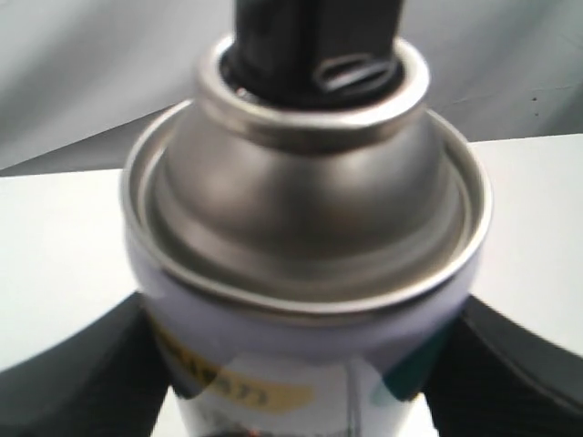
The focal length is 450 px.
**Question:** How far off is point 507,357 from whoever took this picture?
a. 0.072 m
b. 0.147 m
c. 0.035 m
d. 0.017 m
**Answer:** a

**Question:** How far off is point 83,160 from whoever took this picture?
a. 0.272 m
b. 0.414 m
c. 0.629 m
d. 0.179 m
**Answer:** c

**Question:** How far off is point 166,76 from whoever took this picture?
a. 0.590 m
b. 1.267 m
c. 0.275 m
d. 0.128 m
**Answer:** a

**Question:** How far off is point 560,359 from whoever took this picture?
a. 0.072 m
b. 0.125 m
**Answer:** a

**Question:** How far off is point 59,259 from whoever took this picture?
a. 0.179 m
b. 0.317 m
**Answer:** b

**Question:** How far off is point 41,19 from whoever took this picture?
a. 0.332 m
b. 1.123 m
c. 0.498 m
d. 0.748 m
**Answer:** c

